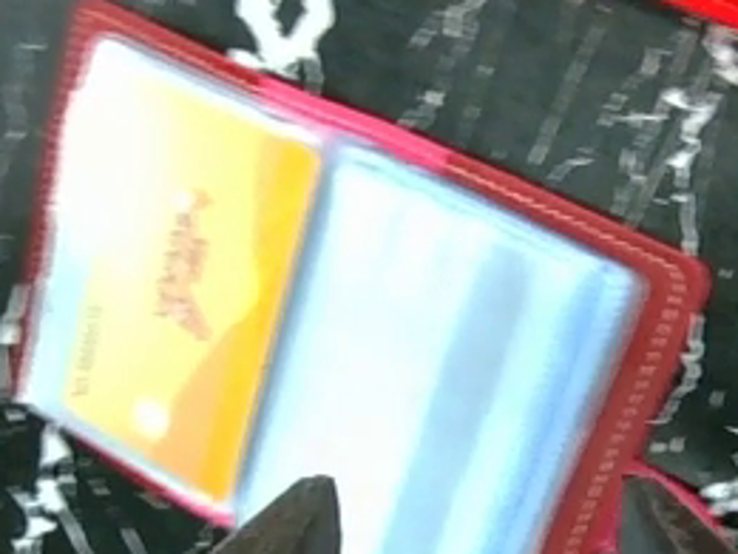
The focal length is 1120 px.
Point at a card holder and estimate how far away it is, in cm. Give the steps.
Pixel: (288, 291)
Endpoints: (235, 522), (405, 131)
Apparent size = sqrt((405 - 235)**2 + (522 - 131)**2) = 426 px
Real size ~ 9.7 cm
Depth = focal length * real size / apparent size = 1120 * 9.7 / 426 = 25.5 cm
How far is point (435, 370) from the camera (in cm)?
22.3
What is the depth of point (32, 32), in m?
0.266
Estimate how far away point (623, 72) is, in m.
0.206
